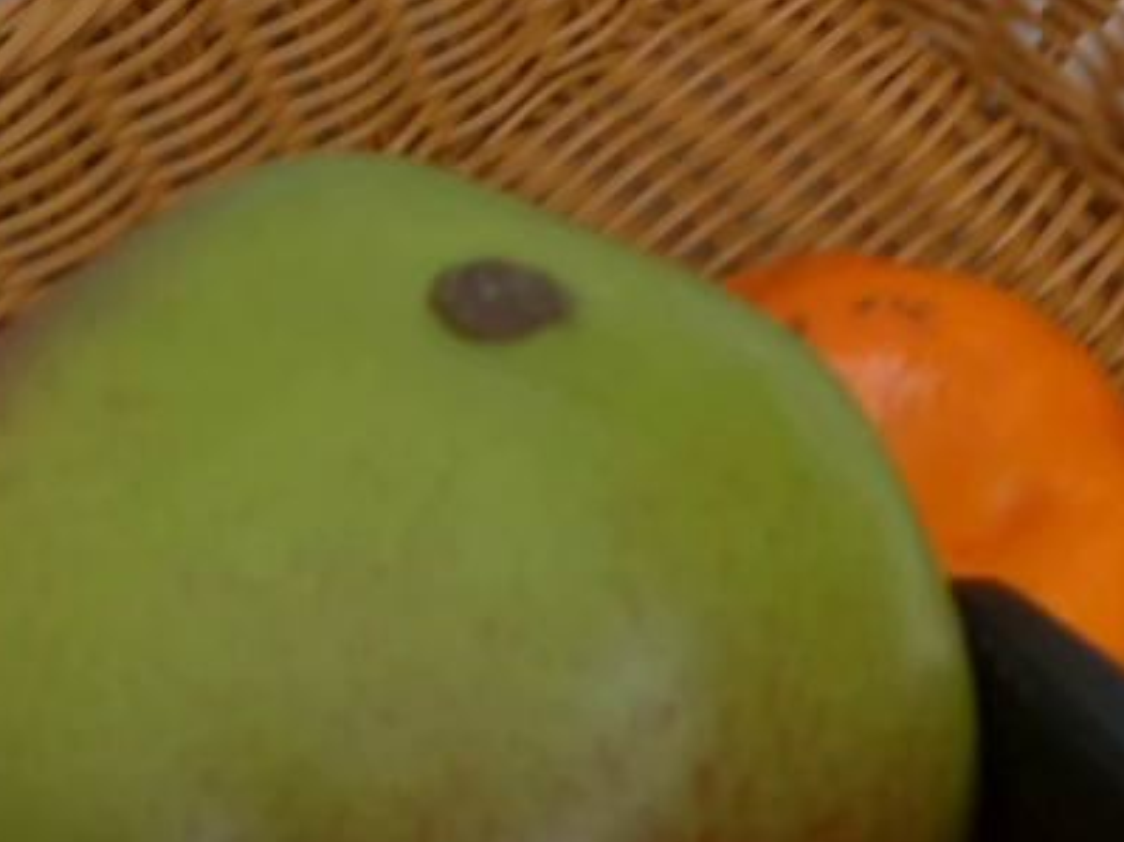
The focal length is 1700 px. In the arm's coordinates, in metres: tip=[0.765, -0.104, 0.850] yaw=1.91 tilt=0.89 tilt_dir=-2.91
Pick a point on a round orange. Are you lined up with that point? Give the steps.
Round orange: at (984, 423)
Spot straight below the gripper: (387, 638)
Offset right in the picture ~ 0.078 m
Offset up in the picture ~ 0.039 m
Picture right, in the arm's axes = (cos(yaw), sin(yaw)) = (cos(1.91), sin(1.91)) = (-0.333, 0.943)
Picture up, in the arm's axes = (-sin(yaw), cos(yaw)) = (-0.943, -0.333)
Move = offset right * picture right + offset up * picture up = 0.078 * (-0.333, 0.943) + 0.039 * (-0.943, -0.333) = (-0.063, 0.061) m
Goal = tip + move = (0.765, -0.104) + (-0.063, 0.061) = (0.702, -0.043) m
Distance to move = sqrt((-0.063)**2 + 0.061**2) = 0.088 m
Lined up (within 0.02 m)? 0.088 >= 0.02, so no
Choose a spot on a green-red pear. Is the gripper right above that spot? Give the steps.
Green-red pear: at (392, 581)
Spot straight below the gripper: (387, 638)
Offset right in the picture ~ -0.006 m
Offset up in the picture ~ -0.007 m (as if seen from straight overhead; perspective puts the point's pixel above the landing spot)
Picture right, in the arm's axes = (cos(yaw), sin(yaw)) = (cos(1.91), sin(1.91)) = (-0.333, 0.943)
Picture up, in the arm's axes = (-sin(yaw), cos(yaw)) = (-0.943, -0.333)
Move = offset right * picture right + offset up * picture up = -0.006 * (-0.333, 0.943) + (-0.007) * (-0.943, -0.333) = (0.009, -0.003) m
Goal = tip + move = (0.765, -0.104) + (0.009, -0.003) = (0.774, -0.107) m
Distance to move = sqrt(0.009**2 + (-0.003)**2) = 0.009 m
Lined up (within 0.02 m)? 0.009 < 0.02, so yes
